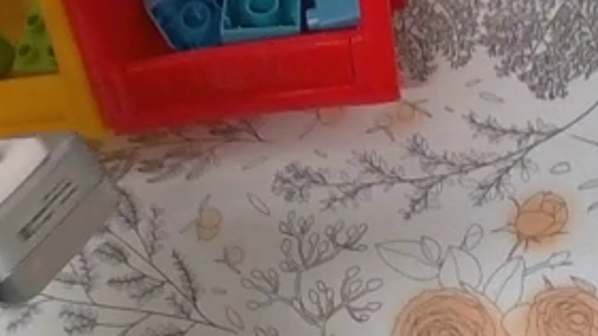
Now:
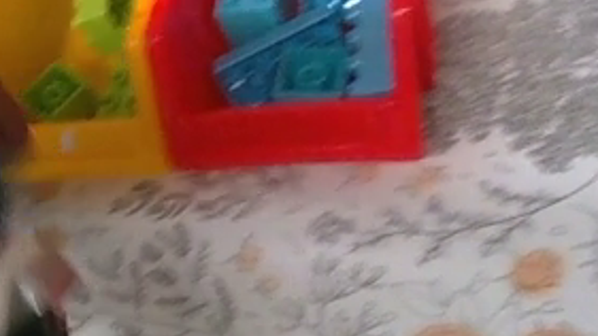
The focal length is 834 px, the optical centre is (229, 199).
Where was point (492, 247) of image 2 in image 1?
[487, 193]
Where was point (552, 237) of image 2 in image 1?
[554, 176]
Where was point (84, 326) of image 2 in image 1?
[28, 318]
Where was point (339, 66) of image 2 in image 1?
out of view
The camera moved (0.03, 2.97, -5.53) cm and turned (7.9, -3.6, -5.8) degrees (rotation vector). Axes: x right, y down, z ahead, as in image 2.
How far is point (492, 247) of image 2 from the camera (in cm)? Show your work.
Same point in image 1: (487, 193)
Lens distortion: small
With the camera's turn undone = (487, 193) rotated by (-7.9, 3.6, 5.8) degrees = (542, 339)
Shift in y = 339 - 247 = 92 px
Pixels from centre = 339 - 199 = 140 px
Depth = (focal length * move down - pixels from centre * move ahead) / shift = (834 * 2.97 - 140 * (-5.53)) / 92 = (2476.98 - (-774.2)) / 92 = 3251.18 / 92 = 35.3 cm
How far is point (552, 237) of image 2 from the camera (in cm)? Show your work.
Same point in image 1: (554, 176)
Lens distortion: small
With the camera's turn undone = (554, 176) rotated by (-7.9, 3.6, 5.8) degrees = (614, 329)
Shift in y = 329 - 237 = 92 px
Pixels from centre = 329 - 199 = 130 px
Depth = (focal length * move down - pixels from centre * move ahead) / shift = (834 * 2.97 - 130 * (-5.53)) / 92 = (2476.98 - (-718.9)) / 92 = 3195.88 / 92 = 34.7 cm
